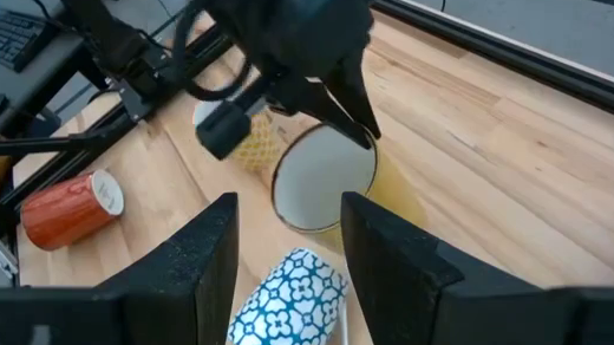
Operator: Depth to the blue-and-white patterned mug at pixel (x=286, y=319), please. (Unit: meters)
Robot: I'd say 0.321 meters.
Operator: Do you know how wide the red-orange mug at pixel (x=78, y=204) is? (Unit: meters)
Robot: It's about 0.090 meters across.
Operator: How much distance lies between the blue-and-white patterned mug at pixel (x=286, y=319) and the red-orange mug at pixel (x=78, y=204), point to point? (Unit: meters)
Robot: Just about 0.374 meters.
